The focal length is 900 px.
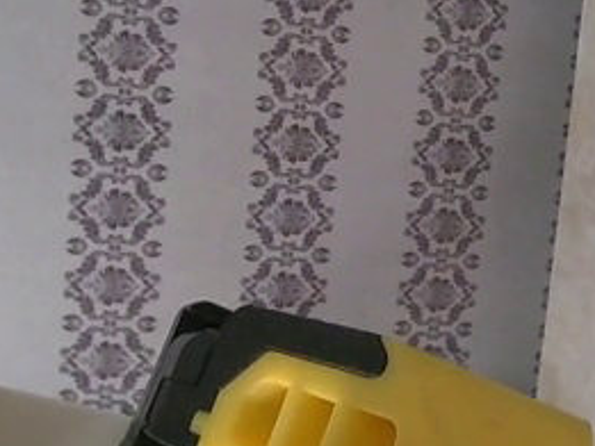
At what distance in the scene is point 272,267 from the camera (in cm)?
73.3

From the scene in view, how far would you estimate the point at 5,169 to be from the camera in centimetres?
68.0

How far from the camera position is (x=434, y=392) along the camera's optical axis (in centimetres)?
11.5

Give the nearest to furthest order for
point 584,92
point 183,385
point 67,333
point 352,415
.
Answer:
point 352,415, point 183,385, point 584,92, point 67,333

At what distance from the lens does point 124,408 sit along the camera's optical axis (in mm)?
728

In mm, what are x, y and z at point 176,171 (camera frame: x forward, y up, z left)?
(706, 40, 92)

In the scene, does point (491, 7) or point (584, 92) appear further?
point (491, 7)

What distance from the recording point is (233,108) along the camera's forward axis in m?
0.706

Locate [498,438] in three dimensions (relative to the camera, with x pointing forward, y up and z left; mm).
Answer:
(113, -27, -25)

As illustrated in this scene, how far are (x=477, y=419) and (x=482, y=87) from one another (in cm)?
65.8

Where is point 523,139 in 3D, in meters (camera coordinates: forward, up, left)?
(0.757, 0.072, -0.194)

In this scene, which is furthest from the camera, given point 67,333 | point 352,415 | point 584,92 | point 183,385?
point 67,333

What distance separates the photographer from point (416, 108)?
2.411 feet

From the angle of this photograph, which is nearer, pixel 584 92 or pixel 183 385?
pixel 183 385

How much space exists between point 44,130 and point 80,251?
9.5cm

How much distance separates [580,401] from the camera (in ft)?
2.149

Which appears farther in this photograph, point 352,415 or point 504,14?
point 504,14

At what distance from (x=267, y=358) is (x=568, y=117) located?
0.612 metres

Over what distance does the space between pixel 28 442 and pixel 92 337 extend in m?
0.567

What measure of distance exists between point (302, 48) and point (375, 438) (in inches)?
24.06

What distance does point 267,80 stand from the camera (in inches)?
27.86

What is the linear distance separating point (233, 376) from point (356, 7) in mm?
615

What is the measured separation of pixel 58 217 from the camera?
694 mm
